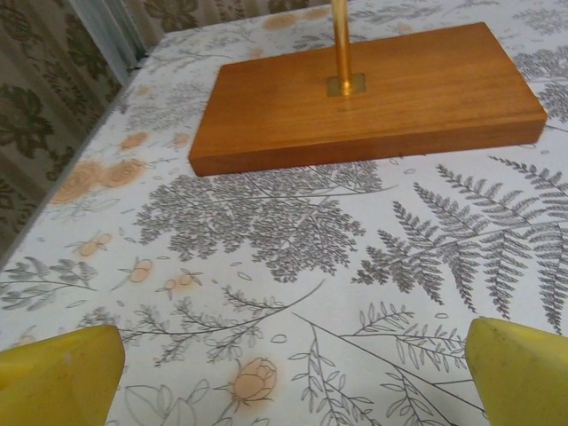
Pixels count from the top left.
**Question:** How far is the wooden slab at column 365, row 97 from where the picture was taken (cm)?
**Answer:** Roughly 22.8 centimeters.

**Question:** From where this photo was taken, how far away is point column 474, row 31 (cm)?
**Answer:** Roughly 25.0 centimeters.

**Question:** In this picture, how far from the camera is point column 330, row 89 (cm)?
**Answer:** Roughly 24.2 centimeters.

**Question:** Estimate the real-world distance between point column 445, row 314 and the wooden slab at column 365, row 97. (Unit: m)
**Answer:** Roughly 0.146 meters.

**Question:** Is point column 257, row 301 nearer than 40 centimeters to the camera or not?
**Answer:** Yes.

